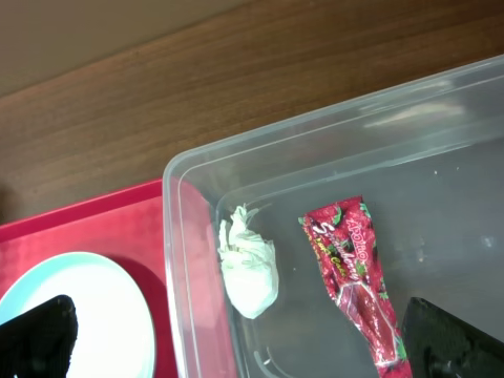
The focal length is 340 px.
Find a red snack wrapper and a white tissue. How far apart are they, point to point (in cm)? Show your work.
Red snack wrapper: at (337, 225), depth ≈ 28.2 cm
White tissue: at (246, 251), depth ≈ 27.4 cm
Difference across the image ≈ 7.8 cm
Depth difference = 28.2 − 27.4 = 0.8 cm
Straight-line distance = √(difference across the image² + depth difference²) = √(7.8² + 0.8²) = 7.8 cm
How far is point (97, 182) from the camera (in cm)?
38.4
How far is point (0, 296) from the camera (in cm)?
35.7
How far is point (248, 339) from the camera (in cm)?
28.0
